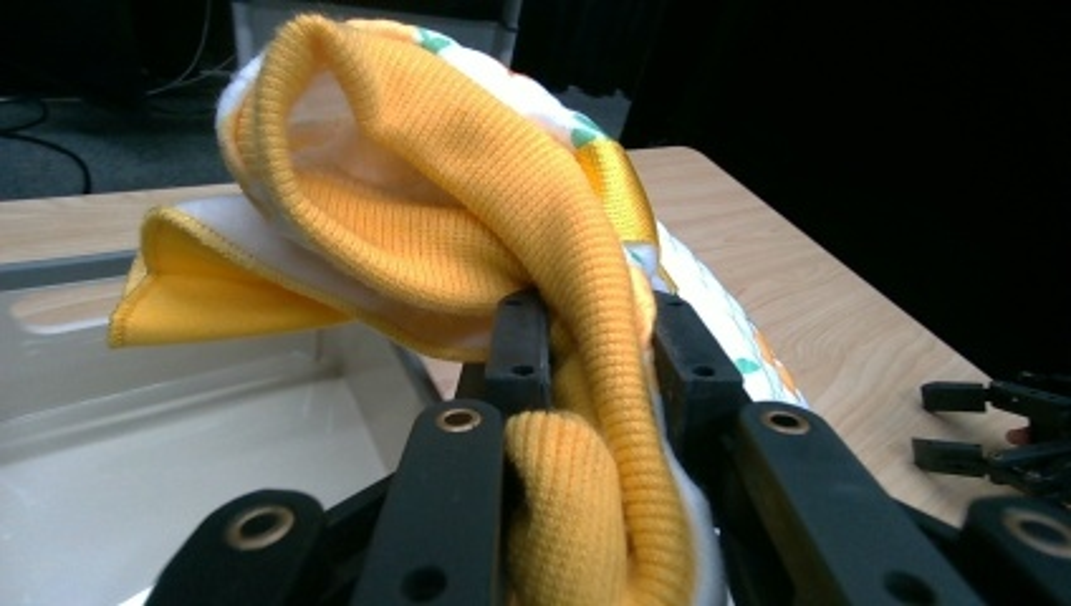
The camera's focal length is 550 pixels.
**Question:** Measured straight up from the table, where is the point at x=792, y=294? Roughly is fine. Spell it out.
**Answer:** zero inches

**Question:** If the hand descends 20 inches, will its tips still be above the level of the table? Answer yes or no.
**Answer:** no

